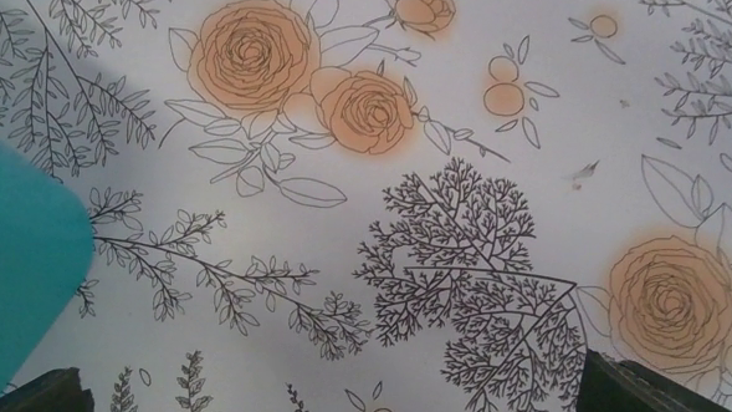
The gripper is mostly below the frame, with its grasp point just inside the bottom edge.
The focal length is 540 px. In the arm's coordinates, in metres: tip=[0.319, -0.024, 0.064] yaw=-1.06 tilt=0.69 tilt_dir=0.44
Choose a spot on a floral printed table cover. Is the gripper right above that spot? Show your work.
Floral printed table cover: at (448, 137)
Where the gripper would land: (338, 376)
Error right in the picture ≈ 0.033 m
Error up in the picture ≈ 0.070 m
Picture right, in the arm's axes = (cos(yaw), sin(yaw)) = (cos(-1.06), sin(-1.06)) = (0.489, -0.872)
Picture up, in the arm's axes = (-sin(yaw), cos(yaw)) = (0.872, 0.489)
Move = error right × picture right + error up × picture up = 0.033 × (0.489, -0.872) + 0.070 × (0.872, 0.489) = (0.077, 0.005) m
Target = tip + move = (0.319, -0.024) + (0.077, 0.005) = (0.396, -0.019) m
Distance to move = √(0.077² + 0.005²) = 0.077 m
Lined up (within 0.02 m)? 0.077 ≥ 0.02, so no
